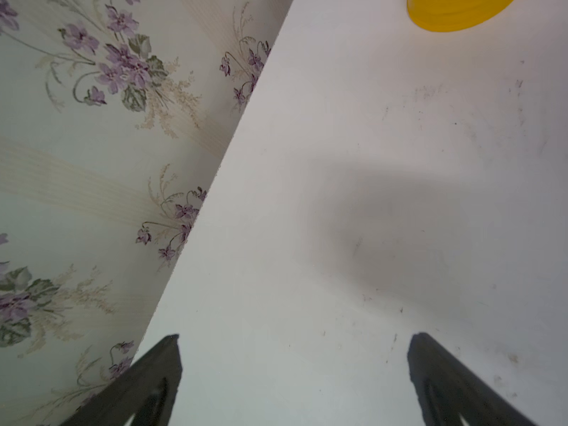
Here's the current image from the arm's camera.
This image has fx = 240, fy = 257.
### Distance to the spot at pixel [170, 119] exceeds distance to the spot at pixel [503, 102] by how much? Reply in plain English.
Roughly 12.4 cm.

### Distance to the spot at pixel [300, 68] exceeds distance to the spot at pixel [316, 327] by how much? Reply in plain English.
Roughly 9.6 cm.

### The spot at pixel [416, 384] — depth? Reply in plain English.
It's about 8.8 cm away.

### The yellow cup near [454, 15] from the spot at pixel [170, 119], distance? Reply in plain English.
30.3 cm

